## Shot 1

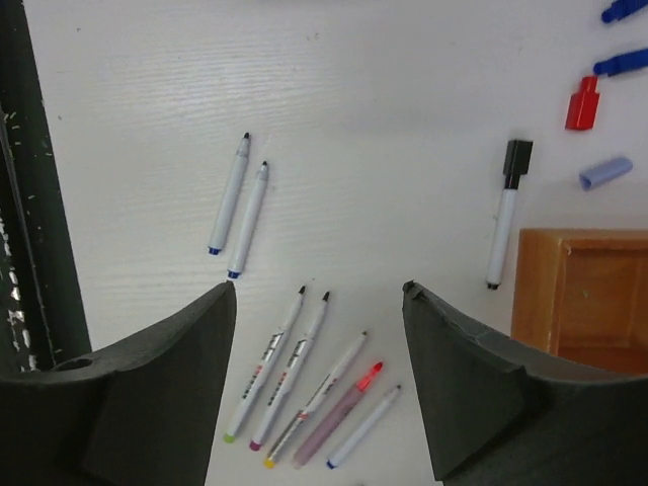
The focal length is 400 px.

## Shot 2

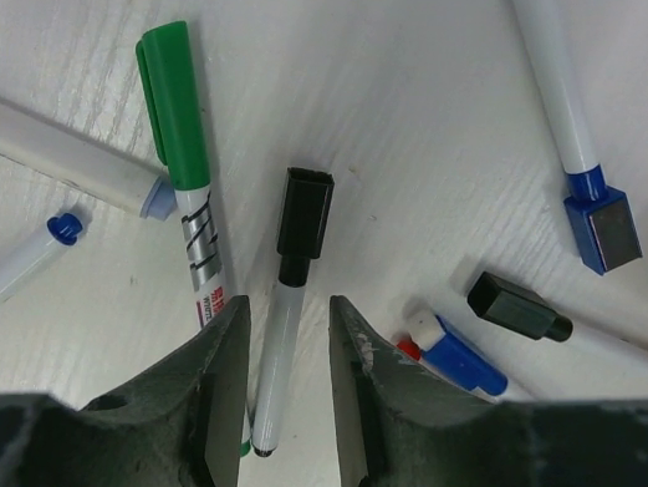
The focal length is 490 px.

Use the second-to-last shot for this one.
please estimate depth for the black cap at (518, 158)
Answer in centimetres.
26.1

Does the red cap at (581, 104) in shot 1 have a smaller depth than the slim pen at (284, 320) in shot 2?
No.

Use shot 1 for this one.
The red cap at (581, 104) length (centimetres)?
3.6

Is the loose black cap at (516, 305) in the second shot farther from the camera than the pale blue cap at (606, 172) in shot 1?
No.

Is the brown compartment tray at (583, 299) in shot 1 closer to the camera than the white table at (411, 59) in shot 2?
No.

